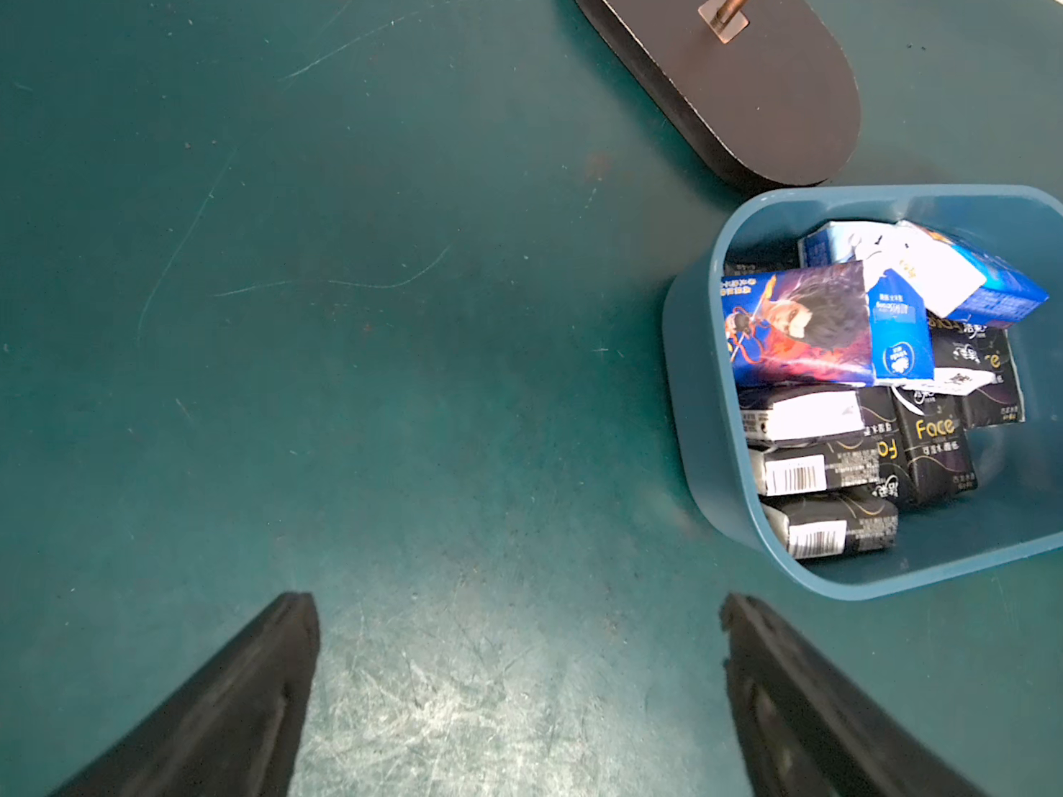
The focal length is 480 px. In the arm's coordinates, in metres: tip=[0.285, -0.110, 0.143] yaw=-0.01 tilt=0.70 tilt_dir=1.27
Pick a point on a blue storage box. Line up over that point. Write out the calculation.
Blue storage box: pixel (1062, 468)
Where the gripper would land: (456, 530)
Error right in the picture: about 0.311 m
Error up in the picture: about 0.025 m
Picture right, in the arm's axes = (cos(yaw), sin(yaw)) = (cos(-0.01), sin(-0.01)) = (1.000, -0.010)
Picture up, in the arm's axes = (-sin(yaw), cos(yaw)) = (0.010, 1.000)
Move = error right * picture right + error up * picture up = 0.311 * (1.000, -0.010) + 0.025 * (0.010, 1.000) = (0.311, 0.022) m
New position = tip + move = (0.285, -0.110) + (0.311, 0.022) = (0.596, -0.088) m
Distance to move = sqrt(0.311^2 + 0.022^2) = 0.312 m
Lined up before moving (within 0.02 m)? 0.312 >= 0.02, so no
